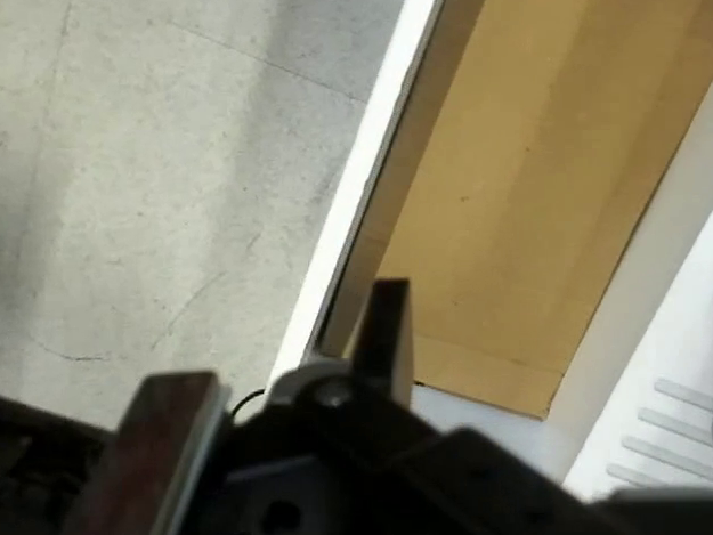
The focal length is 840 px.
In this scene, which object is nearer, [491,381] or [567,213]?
[567,213]

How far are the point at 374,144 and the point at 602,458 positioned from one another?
0.645 feet

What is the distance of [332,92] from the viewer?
0.952 meters

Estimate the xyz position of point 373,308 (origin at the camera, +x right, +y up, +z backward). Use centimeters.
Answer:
(0.3, -0.7, -14.4)

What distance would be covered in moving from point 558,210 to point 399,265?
97mm

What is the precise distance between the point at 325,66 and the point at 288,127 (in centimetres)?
8.7

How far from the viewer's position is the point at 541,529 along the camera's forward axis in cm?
8.1

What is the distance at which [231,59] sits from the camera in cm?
96.9

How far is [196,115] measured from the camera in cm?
100.9

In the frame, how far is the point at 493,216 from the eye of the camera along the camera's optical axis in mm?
470

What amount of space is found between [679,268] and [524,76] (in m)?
0.135

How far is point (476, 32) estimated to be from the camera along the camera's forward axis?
0.424 m

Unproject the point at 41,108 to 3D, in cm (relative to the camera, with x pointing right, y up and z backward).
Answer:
(-36.5, 19.0, -105.6)

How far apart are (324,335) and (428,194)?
0.110m

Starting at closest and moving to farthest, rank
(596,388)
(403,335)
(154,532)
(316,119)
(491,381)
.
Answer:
(154,532)
(403,335)
(596,388)
(491,381)
(316,119)

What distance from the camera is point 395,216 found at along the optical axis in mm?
475

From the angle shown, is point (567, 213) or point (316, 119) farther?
point (316, 119)

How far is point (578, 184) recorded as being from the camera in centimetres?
45.8

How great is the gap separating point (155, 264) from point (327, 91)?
0.324 metres

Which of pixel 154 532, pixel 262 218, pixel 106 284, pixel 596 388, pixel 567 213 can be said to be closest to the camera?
pixel 154 532

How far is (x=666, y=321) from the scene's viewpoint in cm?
37.8

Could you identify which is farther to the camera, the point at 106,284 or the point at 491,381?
the point at 106,284

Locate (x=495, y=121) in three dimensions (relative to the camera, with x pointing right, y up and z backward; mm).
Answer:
(75, 79, -445)
